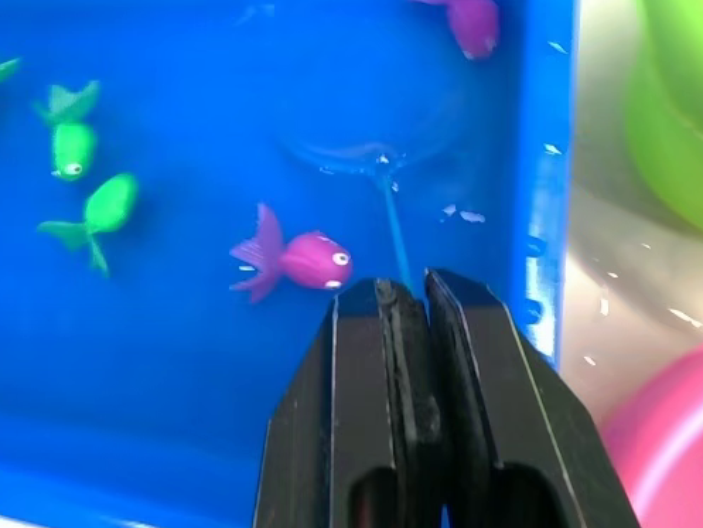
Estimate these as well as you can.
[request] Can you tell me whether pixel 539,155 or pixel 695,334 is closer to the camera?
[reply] Pixel 539,155.
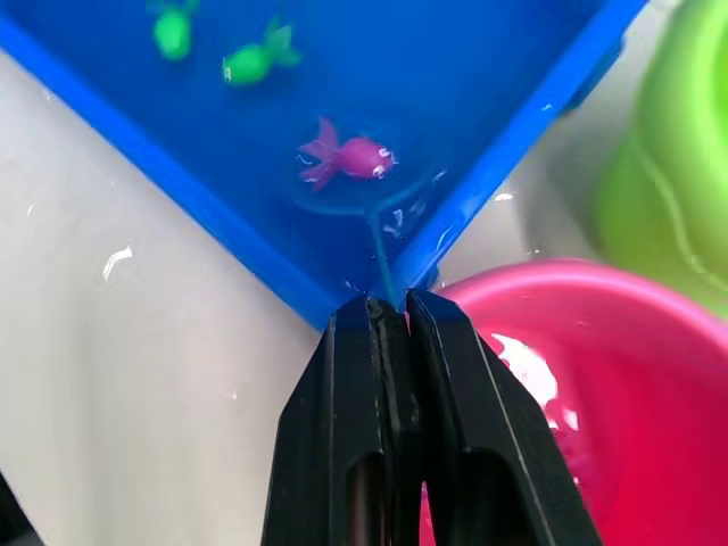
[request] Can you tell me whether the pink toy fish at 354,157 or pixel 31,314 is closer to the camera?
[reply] The pink toy fish at 354,157.
